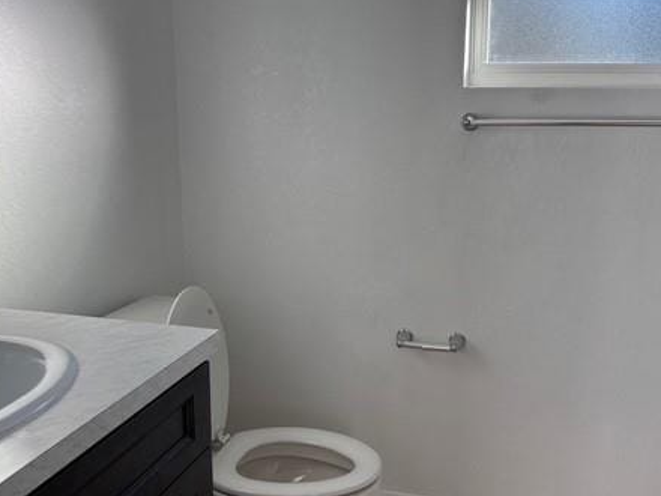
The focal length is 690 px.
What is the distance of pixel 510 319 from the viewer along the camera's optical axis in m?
2.06

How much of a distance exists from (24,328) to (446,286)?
1.20m

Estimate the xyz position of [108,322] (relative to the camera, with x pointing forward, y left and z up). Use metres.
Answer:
(1.35, 0.42, -0.14)

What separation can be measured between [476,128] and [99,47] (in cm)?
106

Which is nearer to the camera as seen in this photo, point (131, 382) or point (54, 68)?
point (131, 382)

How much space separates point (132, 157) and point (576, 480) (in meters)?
1.66

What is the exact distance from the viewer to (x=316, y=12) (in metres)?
2.03

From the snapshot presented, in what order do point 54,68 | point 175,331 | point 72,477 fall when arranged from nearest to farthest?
point 72,477
point 175,331
point 54,68

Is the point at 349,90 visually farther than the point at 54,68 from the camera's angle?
Yes

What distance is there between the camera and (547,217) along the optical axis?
197 cm

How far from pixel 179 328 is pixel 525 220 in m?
1.11

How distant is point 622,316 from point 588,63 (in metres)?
0.74

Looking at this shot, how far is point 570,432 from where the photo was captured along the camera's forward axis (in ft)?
6.84

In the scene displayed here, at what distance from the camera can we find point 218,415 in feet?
6.34

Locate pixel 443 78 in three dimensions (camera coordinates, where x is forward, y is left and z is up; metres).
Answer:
(1.97, -0.33, 0.49)

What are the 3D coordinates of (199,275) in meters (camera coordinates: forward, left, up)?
(2.33, 0.43, -0.09)

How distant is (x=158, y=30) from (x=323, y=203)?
718 mm

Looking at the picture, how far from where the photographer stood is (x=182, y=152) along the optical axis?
2245 millimetres

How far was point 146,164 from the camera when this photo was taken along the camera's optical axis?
2099mm

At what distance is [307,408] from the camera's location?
2313 millimetres

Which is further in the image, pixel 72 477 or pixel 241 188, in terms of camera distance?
pixel 241 188

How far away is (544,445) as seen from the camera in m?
2.12

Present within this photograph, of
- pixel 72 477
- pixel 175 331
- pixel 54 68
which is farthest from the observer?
pixel 54 68
